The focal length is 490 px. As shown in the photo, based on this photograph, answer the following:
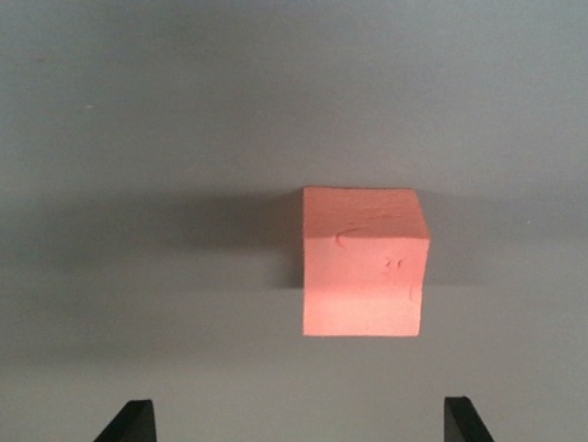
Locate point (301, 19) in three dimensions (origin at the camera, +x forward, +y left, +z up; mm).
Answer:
(240, -4, 98)

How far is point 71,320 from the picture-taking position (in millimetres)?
339

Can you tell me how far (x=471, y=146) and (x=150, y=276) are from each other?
0.210 meters

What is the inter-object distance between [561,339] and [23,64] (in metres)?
0.370

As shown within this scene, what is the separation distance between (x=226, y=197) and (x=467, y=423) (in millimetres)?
196

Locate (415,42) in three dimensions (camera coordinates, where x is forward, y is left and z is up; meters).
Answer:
(0.242, -0.061, 0.089)

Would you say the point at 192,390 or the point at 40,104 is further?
the point at 192,390

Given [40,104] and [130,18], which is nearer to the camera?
[130,18]

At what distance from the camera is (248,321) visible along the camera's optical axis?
0.333 meters

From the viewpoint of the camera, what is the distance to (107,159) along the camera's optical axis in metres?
0.281

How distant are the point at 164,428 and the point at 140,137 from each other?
23.7cm

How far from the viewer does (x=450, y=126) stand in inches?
10.32

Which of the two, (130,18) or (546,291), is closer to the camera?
(130,18)

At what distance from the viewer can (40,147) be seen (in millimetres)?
280

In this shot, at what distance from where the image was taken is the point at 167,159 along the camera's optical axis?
27.9cm

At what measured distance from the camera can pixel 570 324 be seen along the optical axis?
0.323m

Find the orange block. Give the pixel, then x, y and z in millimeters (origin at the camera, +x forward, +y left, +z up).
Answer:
(362, 262), at (240, -34, -20)

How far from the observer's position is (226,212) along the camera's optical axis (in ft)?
0.966
